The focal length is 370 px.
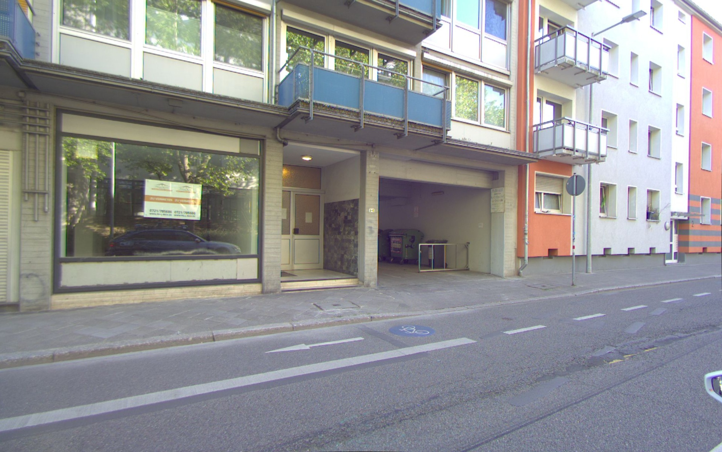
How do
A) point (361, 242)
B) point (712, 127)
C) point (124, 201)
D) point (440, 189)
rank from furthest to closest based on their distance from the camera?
point (712, 127) > point (124, 201) > point (440, 189) > point (361, 242)

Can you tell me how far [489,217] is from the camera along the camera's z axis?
1254 centimetres

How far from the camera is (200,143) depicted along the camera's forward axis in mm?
7590

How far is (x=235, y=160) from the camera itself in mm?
8803

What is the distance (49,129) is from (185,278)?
3357mm

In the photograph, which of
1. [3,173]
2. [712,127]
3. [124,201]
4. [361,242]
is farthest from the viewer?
[712,127]

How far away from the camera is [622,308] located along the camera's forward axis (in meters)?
7.69

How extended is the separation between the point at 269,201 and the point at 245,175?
1.33 m

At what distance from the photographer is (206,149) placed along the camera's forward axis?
7.68 meters

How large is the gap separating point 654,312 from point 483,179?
6.28 m

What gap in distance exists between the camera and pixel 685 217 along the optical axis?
18889mm

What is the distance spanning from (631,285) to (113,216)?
71.5ft

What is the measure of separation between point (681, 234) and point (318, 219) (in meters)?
19.1

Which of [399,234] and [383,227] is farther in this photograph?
[383,227]

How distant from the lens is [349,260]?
9896 mm

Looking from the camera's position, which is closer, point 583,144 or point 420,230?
point 583,144

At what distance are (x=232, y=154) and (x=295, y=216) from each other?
11.0 ft

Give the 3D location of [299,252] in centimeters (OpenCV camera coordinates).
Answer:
(-196, 70, 1119)

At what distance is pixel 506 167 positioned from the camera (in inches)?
480

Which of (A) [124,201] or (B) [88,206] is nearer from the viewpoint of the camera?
(B) [88,206]

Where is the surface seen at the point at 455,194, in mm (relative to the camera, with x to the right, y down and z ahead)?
(3500, -1270, 14185)

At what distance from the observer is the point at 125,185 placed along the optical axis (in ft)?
55.6

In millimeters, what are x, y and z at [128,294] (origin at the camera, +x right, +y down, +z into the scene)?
(-4413, 1188, 6931)
